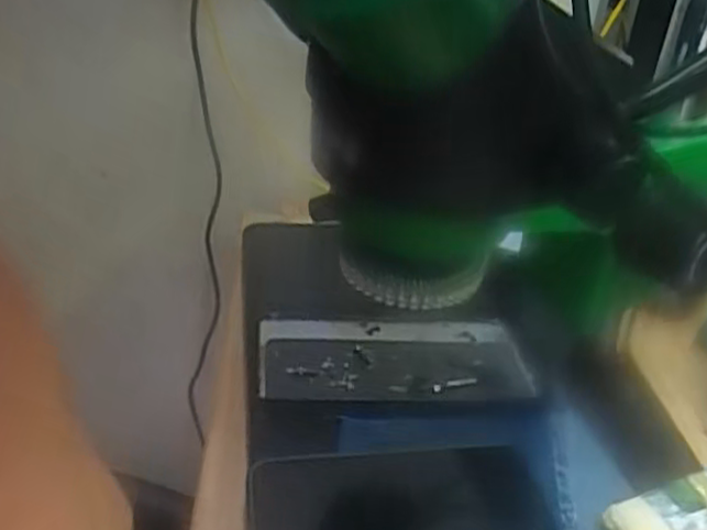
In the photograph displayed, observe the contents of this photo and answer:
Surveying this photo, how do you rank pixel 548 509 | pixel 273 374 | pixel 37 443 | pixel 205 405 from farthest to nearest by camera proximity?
1. pixel 205 405
2. pixel 273 374
3. pixel 548 509
4. pixel 37 443

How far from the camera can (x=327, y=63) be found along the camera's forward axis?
0.311 m

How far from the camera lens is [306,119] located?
743 mm

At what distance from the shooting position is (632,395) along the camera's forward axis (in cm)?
51.9

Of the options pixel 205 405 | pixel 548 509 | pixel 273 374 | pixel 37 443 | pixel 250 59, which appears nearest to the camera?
pixel 37 443

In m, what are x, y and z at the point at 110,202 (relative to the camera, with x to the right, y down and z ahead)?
(-0.239, -0.061, 0.802)

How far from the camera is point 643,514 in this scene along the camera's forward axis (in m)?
0.410

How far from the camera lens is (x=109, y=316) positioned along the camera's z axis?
2.737 ft

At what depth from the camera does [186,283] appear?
0.790 meters

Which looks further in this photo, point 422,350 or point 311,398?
point 422,350

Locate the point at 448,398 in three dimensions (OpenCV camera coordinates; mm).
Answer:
(57, 80, 485)

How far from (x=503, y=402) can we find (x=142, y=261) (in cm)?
44.6

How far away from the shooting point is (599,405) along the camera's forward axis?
0.523 m

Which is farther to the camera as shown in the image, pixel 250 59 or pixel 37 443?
pixel 250 59

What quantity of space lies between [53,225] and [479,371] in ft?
1.687

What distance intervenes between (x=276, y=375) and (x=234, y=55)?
336mm

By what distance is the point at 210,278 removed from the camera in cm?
77.9

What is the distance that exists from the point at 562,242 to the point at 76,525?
1.015 feet

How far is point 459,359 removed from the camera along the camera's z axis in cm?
51.5

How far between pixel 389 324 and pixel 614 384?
14.9 centimetres

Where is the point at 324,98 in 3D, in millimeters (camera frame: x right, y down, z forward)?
(-13, -73, 357)

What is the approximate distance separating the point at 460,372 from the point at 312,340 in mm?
96

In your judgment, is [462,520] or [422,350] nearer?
[462,520]
